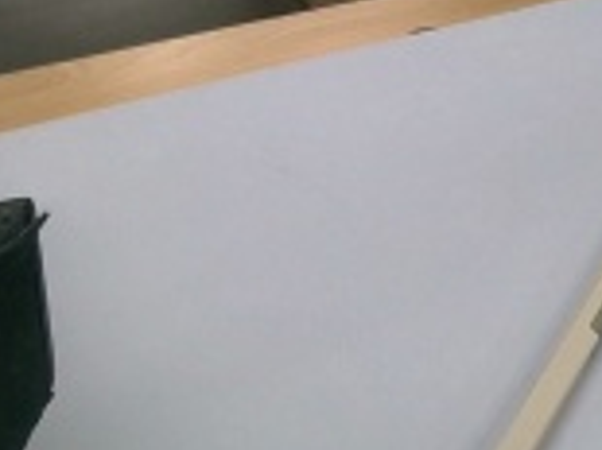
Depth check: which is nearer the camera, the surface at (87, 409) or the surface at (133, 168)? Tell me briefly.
The surface at (87, 409) is the nearer one.
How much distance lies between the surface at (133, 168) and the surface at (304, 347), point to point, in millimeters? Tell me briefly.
145 millimeters
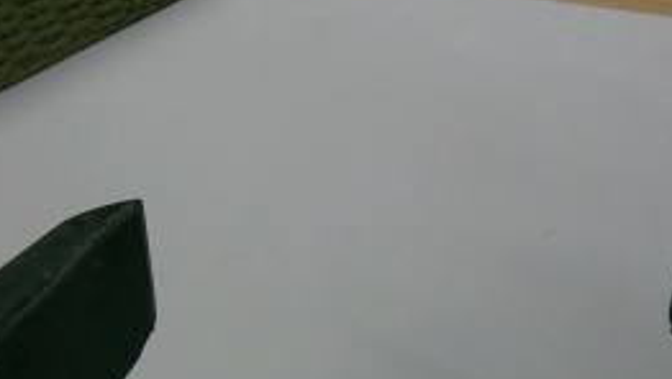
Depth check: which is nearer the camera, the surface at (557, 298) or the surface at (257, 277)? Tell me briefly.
The surface at (557, 298) is the nearer one.
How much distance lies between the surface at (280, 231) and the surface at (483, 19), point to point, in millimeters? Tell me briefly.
234 millimeters
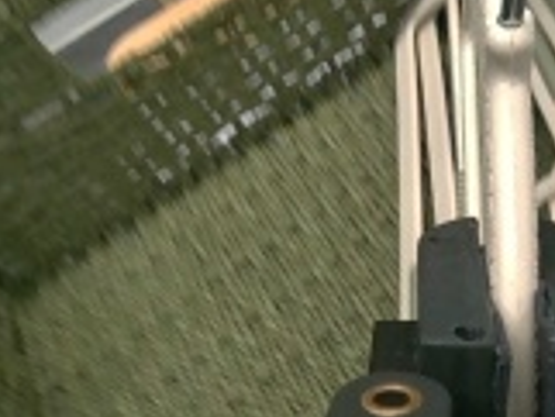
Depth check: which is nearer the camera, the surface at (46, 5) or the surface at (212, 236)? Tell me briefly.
The surface at (46, 5) is the nearer one.
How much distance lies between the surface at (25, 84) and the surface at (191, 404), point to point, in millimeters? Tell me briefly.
132 millimeters
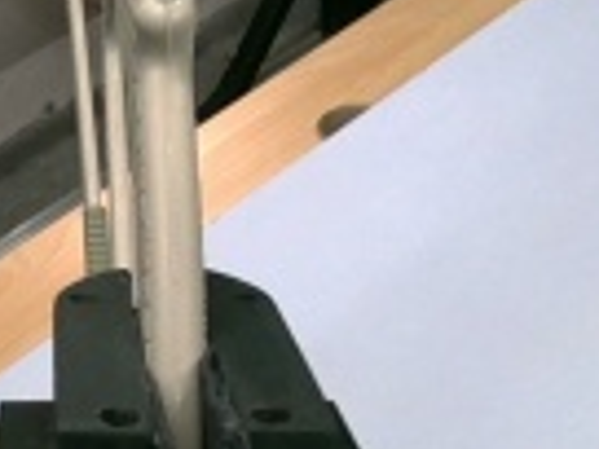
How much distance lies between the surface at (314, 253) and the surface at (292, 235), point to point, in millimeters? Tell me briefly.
19 millimeters
